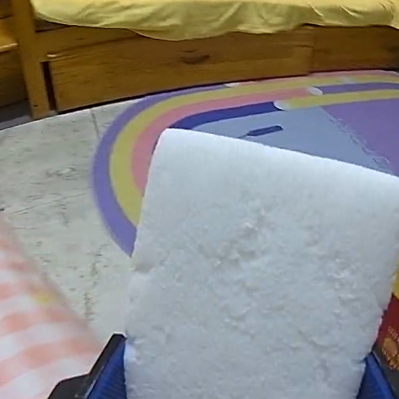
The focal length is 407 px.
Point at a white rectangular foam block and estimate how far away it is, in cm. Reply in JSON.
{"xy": [264, 318], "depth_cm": 10.0}
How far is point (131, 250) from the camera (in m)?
0.815
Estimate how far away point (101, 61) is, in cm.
111.9
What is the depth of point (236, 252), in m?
0.101
